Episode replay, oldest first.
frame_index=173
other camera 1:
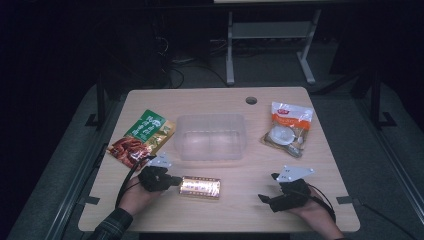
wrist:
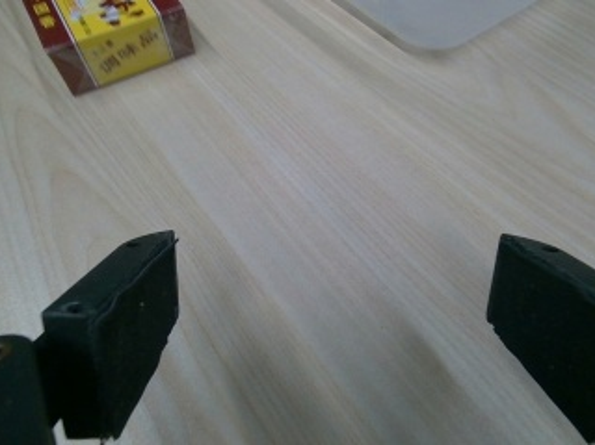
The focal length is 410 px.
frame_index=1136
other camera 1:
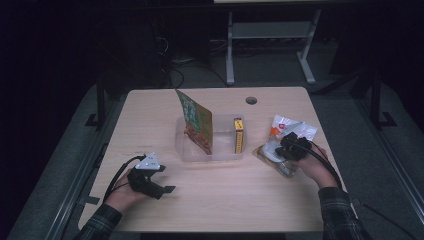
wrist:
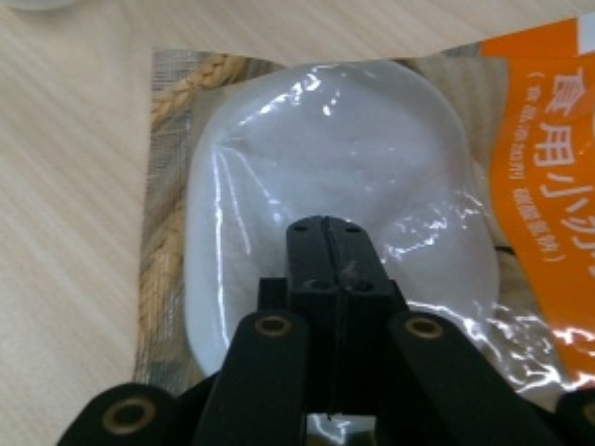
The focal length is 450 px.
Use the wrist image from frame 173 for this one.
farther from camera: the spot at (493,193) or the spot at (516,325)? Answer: spot at (493,193)
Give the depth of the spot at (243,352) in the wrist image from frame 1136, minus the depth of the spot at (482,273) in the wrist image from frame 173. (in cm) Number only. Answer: -6.9
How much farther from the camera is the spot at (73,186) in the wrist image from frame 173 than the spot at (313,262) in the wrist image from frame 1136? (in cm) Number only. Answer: 6.6
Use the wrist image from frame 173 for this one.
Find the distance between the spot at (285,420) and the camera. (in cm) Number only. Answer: 11.1
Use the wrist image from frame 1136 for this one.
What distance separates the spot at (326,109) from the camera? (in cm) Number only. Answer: 13.0
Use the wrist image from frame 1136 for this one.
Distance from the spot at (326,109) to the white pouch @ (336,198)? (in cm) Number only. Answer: 2.7
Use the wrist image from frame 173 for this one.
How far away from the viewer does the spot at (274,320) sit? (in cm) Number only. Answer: 12.5
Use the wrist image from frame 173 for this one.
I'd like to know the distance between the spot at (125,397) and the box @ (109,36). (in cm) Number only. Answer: 15.2
